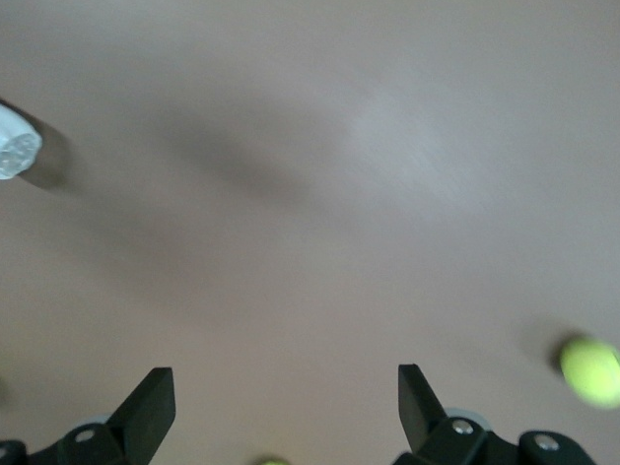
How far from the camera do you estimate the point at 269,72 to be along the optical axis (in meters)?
0.417

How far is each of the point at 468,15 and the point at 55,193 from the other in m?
0.515

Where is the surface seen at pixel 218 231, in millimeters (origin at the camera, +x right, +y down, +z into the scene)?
(-113, -2, 470)

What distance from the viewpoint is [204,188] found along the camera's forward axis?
45.6cm

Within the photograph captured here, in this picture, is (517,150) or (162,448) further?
(162,448)

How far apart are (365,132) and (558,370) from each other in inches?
16.00

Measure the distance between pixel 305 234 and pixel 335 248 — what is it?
0.041 m

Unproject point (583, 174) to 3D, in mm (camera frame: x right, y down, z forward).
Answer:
(312, -66, 430)

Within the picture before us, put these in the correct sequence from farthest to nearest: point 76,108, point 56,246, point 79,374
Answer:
point 79,374 > point 56,246 > point 76,108

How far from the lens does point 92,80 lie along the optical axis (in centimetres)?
42.8

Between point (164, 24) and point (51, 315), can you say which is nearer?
point (164, 24)

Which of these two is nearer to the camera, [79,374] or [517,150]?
[517,150]

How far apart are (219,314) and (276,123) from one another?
0.255m

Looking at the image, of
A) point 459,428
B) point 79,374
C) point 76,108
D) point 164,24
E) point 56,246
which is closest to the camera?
point 459,428

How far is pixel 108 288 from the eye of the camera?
1.635ft

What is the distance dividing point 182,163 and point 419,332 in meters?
0.364

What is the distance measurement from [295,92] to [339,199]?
0.429 feet

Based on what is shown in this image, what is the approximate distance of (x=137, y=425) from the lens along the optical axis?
0.386ft

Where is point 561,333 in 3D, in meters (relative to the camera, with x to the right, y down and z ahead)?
(0.324, 0.130, 0.486)

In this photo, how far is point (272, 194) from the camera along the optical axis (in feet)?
1.490

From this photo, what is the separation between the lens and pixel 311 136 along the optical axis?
1.422ft

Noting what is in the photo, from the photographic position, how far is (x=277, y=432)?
549mm

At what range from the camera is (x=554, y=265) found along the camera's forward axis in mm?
461
